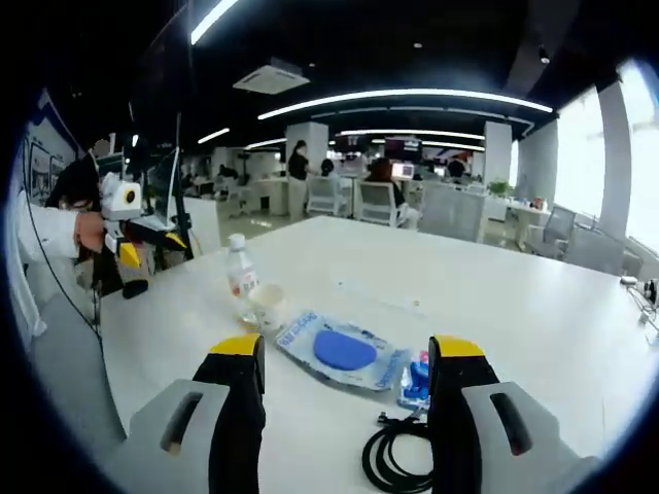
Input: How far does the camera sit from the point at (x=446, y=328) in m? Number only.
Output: 0.38
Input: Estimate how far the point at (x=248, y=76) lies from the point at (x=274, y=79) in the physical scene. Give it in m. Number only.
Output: 0.43
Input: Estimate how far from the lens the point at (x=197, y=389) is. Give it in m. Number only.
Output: 0.05
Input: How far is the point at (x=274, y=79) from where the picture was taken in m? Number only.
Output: 2.55
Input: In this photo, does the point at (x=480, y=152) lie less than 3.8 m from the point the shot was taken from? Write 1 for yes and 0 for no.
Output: 0
